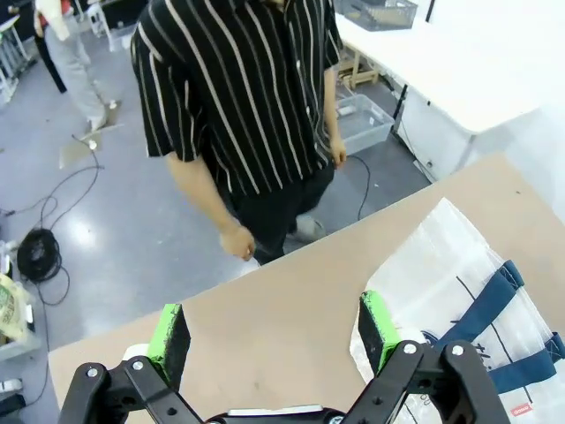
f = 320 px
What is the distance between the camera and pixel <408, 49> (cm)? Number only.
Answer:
107.5
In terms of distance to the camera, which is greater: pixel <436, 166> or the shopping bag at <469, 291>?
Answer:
pixel <436, 166>
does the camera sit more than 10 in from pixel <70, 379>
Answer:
yes
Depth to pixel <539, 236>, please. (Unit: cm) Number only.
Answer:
59.0
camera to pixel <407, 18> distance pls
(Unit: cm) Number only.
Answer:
117.6
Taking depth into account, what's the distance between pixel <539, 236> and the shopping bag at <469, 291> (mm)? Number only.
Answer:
451
